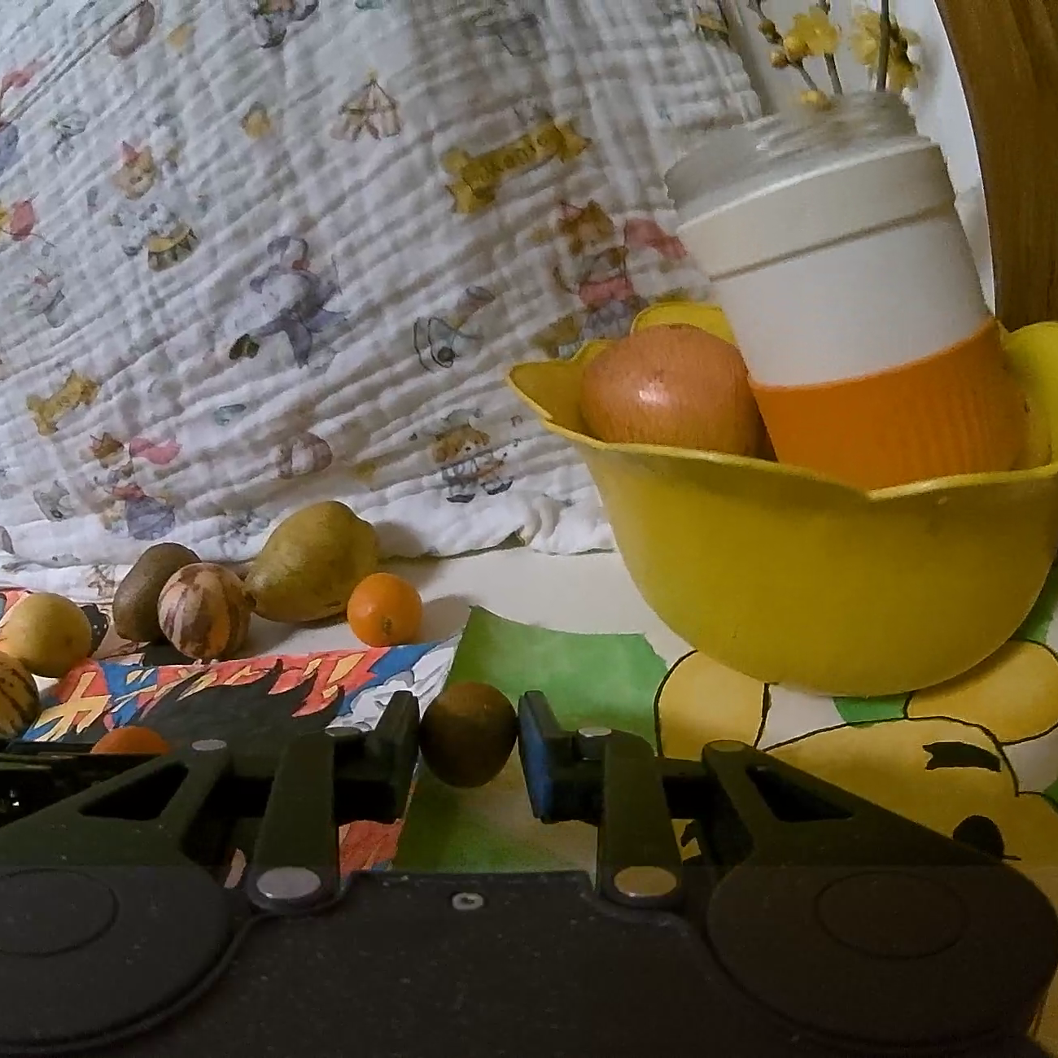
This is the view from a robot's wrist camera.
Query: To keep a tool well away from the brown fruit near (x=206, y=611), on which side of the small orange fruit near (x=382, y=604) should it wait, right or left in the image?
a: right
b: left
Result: a
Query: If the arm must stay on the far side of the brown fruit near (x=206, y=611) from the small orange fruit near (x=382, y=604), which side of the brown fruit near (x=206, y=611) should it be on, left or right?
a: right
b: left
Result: b
